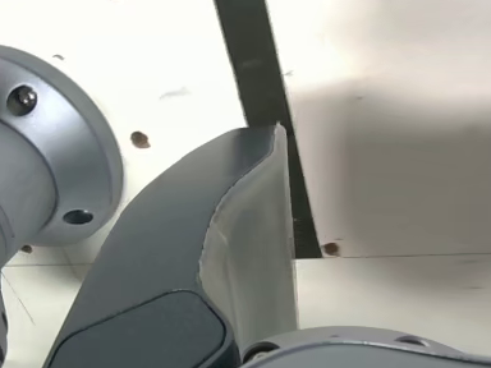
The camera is 18.7 centimetres above the table.
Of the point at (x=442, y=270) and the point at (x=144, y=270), the point at (x=442, y=270) is lower.
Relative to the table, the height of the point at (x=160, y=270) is 13.3 centimetres.
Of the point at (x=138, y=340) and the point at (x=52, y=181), the point at (x=138, y=340) is higher.
